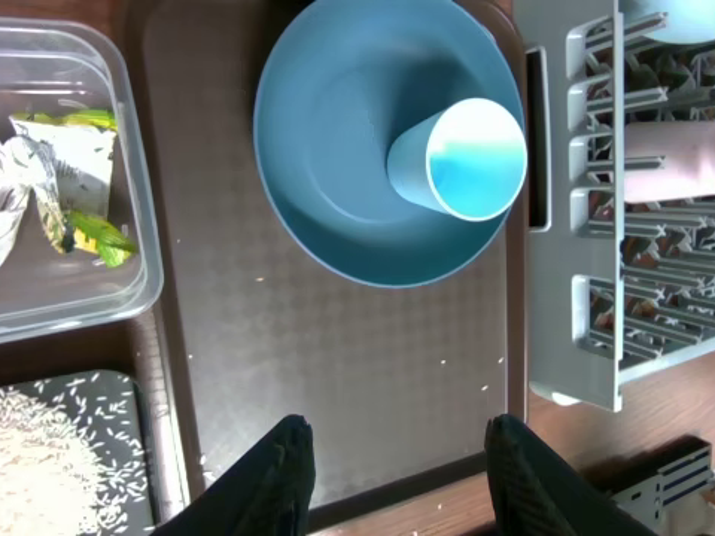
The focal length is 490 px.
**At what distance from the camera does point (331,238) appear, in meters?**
0.353 m

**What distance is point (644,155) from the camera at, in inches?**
15.3 in

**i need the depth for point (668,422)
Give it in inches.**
21.7 in

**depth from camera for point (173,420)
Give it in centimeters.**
34.4 cm

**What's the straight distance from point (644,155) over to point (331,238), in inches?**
10.7 in

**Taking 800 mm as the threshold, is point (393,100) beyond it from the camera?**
No

